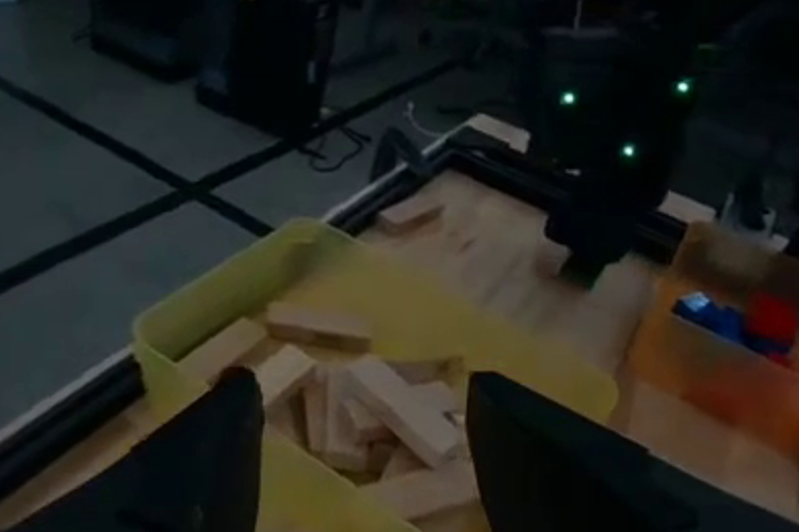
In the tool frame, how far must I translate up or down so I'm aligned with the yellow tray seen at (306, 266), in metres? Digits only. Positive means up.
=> -0.103
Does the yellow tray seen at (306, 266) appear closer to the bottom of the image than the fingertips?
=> no
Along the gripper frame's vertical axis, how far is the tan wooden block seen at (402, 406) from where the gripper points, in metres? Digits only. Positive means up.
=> -0.138
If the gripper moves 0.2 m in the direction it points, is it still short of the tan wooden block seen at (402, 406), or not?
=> yes
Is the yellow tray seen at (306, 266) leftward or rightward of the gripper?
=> left
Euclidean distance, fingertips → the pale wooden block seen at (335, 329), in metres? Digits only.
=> 0.377
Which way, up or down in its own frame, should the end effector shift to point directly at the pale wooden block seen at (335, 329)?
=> down
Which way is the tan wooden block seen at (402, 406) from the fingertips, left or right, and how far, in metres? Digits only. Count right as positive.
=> 0.040
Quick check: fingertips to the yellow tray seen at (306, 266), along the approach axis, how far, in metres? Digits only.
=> 0.398
